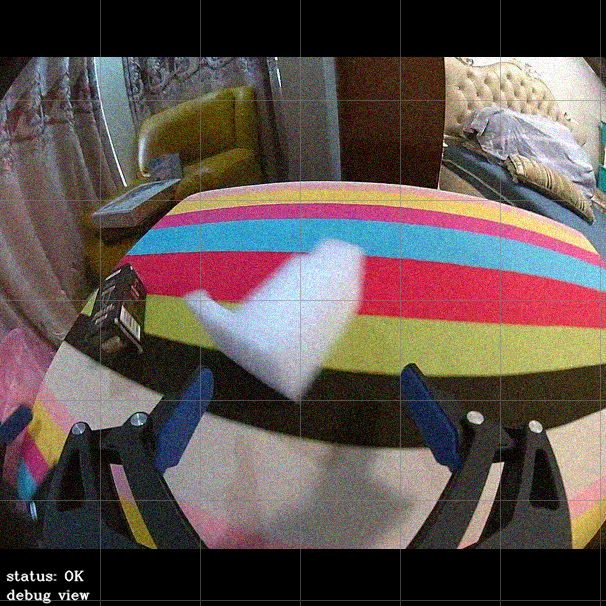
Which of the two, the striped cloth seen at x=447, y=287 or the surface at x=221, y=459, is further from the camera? I think the striped cloth seen at x=447, y=287.
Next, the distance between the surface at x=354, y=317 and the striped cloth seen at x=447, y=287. roughly 84 millimetres
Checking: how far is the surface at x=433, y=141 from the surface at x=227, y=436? Best guess: 696 millimetres.
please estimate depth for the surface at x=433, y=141 Estimated at 456 millimetres.
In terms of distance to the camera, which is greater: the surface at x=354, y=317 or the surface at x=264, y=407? The surface at x=354, y=317, it's more distant.
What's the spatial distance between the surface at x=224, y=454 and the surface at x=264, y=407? Close to 36 millimetres.
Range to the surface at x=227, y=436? About 118 millimetres.
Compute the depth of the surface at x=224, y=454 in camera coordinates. Around 110 millimetres.
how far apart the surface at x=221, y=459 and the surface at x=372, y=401 Approximately 89 millimetres.
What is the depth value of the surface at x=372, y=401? Close to 123 millimetres.
